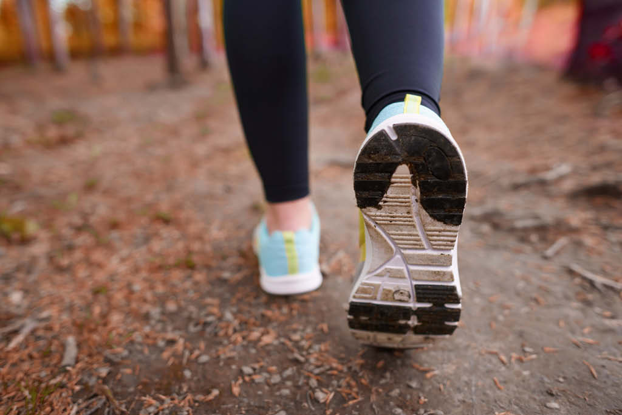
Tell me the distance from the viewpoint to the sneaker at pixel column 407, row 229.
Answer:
~15.5 in
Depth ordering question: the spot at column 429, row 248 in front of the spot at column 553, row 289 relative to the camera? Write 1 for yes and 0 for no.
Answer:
1
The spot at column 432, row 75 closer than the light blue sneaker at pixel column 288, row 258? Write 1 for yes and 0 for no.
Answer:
1
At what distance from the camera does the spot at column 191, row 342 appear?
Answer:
~20.9 in
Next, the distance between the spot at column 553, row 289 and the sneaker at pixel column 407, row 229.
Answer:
~12.2 in
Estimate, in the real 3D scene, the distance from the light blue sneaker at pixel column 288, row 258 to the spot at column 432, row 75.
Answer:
~11.2 in
